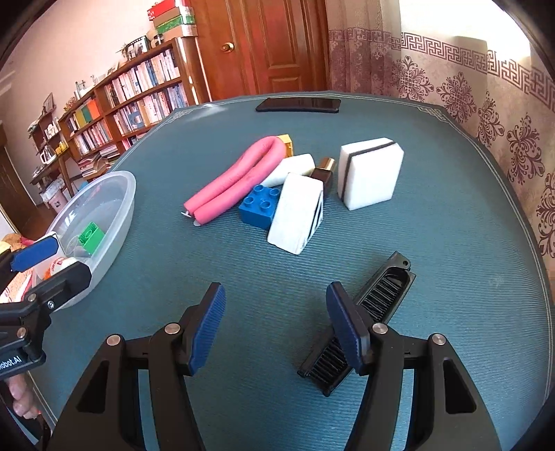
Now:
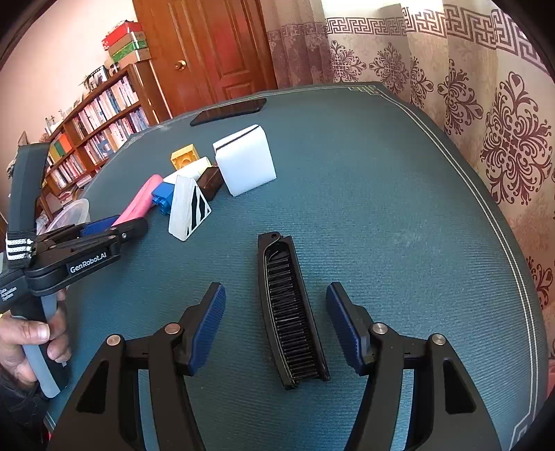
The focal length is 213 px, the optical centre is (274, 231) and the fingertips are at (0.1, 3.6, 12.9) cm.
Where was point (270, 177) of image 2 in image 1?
[388, 196]
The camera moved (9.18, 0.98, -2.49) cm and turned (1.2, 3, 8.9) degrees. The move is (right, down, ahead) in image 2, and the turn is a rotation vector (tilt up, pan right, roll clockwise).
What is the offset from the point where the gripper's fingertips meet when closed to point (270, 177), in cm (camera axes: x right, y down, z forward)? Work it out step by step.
In image 1: (388, 196)
Lens distortion: too large to triangulate
Estimated depth ≈ 20.4 cm
Right of the camera ≈ -0.3 cm
Down from the camera ≈ -5.3 cm
From the fingertips = (right, down, depth) - fingertips = (-0.3, -5.3, 20.4) - (0.1, 3.6, 12.9) = (-0.4, -8.9, 7.5) cm
Would closing now pinch that exact spot? no
